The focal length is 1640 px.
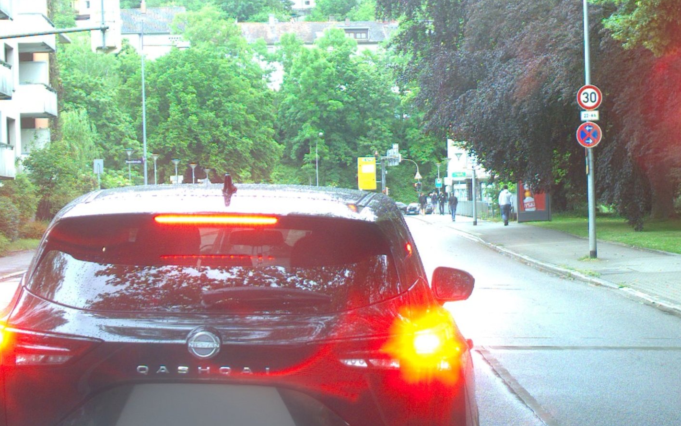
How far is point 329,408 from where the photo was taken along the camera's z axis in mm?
5118

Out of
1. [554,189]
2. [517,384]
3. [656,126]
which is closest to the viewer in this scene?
[517,384]

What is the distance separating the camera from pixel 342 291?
16.9 feet

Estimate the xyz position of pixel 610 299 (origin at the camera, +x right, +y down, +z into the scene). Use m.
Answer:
(4.30, 1.36, 26.07)

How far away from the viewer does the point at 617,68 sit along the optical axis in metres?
46.9

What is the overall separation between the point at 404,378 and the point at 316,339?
30 centimetres

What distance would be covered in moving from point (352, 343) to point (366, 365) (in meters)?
0.09

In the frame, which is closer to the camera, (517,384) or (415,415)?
(415,415)

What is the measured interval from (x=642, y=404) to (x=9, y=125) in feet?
146

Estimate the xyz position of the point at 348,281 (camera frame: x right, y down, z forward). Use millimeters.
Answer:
(26, 219, 5317)

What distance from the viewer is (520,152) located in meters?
62.5

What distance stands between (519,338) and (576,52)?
26710 mm

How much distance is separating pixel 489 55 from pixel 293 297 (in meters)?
53.8

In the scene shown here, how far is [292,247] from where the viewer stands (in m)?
5.08

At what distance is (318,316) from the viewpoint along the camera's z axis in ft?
16.9

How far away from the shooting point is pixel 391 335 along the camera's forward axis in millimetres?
5178

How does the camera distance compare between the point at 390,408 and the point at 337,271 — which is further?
the point at 337,271

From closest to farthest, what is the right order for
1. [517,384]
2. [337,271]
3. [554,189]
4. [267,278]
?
[267,278], [337,271], [517,384], [554,189]

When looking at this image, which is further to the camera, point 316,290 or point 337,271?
point 337,271

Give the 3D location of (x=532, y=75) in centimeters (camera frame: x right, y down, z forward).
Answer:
(628, -447, 5379)

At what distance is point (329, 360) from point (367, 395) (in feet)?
0.56

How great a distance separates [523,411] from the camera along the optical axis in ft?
40.5

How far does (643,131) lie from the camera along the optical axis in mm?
52960
